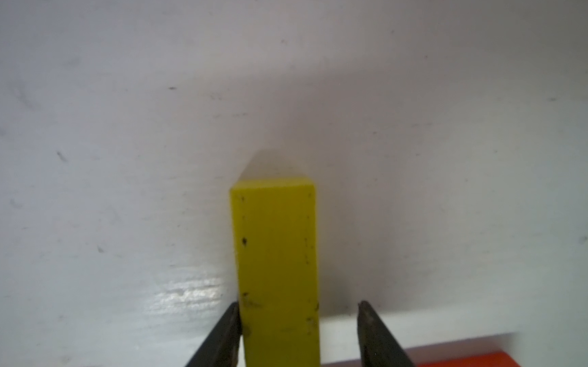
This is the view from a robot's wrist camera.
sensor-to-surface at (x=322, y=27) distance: 3.0 in
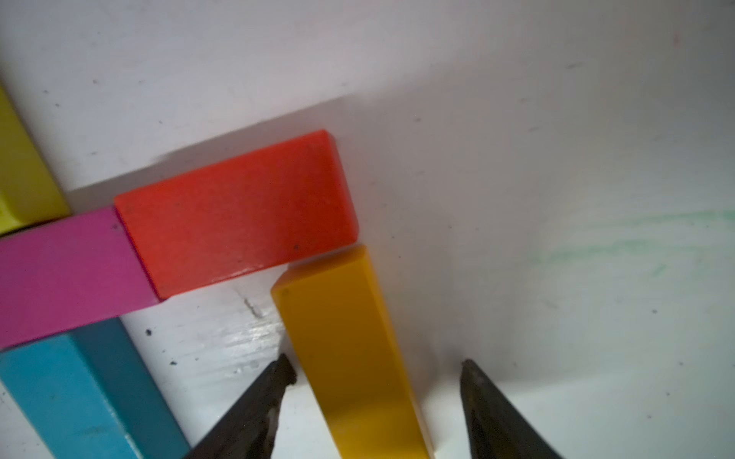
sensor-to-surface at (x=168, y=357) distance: 3.7 in
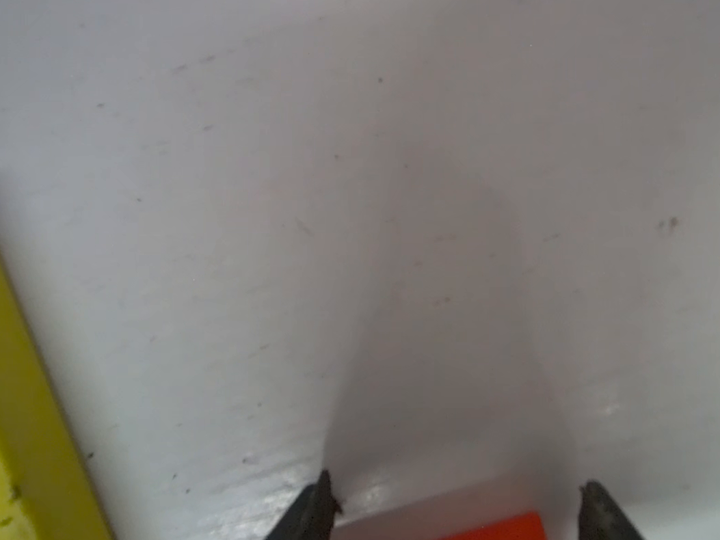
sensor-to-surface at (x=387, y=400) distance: 3.8 in
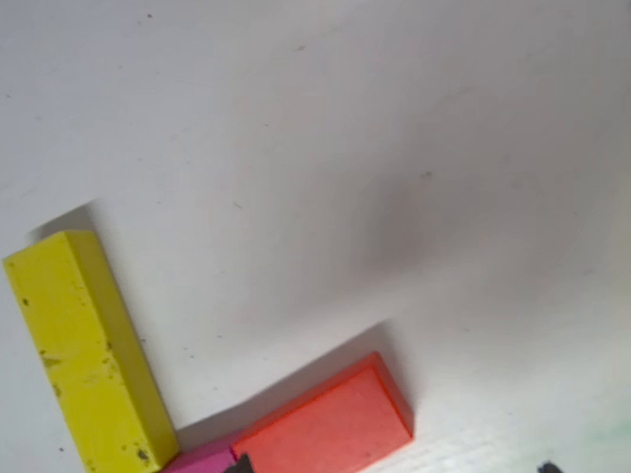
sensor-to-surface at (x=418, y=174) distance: 5.5 in
